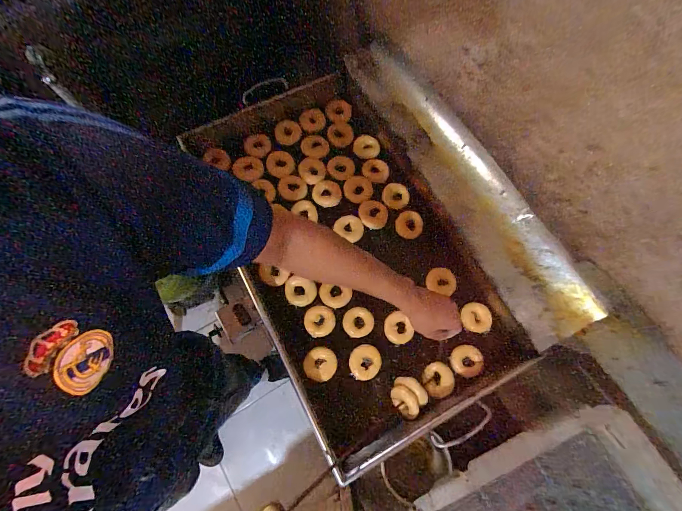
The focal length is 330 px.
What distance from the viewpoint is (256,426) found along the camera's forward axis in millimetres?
1437

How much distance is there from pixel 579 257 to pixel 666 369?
0.812 ft

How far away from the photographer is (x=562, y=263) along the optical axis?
665 millimetres

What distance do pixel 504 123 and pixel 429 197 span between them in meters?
0.23

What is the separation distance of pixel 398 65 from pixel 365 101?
130 mm

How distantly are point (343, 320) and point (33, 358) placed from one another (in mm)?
582

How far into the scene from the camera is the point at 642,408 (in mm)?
650

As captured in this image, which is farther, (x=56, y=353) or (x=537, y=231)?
(x=537, y=231)

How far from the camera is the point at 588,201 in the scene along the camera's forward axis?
571 millimetres

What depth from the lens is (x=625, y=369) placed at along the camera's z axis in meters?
0.66

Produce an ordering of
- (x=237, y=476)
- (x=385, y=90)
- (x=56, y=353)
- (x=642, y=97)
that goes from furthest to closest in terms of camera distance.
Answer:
(x=237, y=476), (x=385, y=90), (x=642, y=97), (x=56, y=353)

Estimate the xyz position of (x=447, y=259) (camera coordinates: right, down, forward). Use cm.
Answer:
(25.7, 1.0, 78.9)

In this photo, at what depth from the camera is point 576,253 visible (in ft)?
2.10

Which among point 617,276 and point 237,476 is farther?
point 237,476

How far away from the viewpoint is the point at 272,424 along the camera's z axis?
144.0 centimetres

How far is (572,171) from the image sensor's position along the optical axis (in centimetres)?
56.5

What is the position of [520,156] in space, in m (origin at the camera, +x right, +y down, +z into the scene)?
(0.358, -0.198, 0.654)

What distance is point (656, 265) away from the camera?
0.52m

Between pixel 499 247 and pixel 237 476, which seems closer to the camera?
pixel 499 247

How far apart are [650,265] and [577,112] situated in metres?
0.27

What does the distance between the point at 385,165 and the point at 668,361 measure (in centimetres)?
69.2

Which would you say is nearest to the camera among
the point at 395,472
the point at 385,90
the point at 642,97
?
the point at 642,97

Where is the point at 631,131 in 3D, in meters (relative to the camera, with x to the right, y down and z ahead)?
(0.409, -0.175, 0.460)
